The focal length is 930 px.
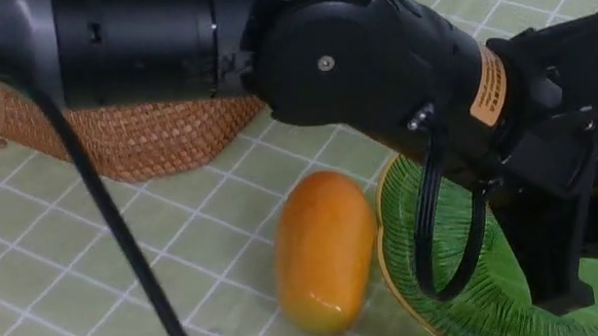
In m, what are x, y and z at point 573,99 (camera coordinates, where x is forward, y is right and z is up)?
(0.390, 0.116, 0.029)

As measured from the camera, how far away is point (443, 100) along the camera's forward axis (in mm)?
358

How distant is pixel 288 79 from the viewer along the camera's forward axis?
0.328 m

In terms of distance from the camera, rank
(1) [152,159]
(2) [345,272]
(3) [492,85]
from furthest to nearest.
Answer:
(1) [152,159]
(2) [345,272]
(3) [492,85]

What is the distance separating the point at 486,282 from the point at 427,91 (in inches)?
10.15

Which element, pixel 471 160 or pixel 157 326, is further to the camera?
pixel 157 326

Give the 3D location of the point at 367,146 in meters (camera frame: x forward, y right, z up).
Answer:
(0.680, 0.050, 0.016)

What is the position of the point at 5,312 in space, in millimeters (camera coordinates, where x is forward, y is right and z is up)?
(607, -187, -93)

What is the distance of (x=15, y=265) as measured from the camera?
0.634 m

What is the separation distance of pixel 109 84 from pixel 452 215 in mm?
343

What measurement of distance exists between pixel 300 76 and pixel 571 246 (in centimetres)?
14.6

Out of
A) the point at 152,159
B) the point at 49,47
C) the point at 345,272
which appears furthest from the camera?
the point at 152,159

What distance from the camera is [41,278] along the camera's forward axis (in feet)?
2.047

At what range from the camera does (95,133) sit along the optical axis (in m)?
0.632

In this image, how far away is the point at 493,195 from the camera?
404 millimetres

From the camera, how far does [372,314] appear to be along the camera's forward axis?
22.70 inches

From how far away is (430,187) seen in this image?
1.242 feet

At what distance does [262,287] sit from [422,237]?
0.220m

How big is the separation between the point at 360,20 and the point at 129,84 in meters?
0.083

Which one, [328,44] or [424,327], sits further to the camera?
[424,327]

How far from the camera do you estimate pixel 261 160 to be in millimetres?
681

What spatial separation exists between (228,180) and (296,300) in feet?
0.498

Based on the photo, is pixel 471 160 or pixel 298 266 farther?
pixel 298 266
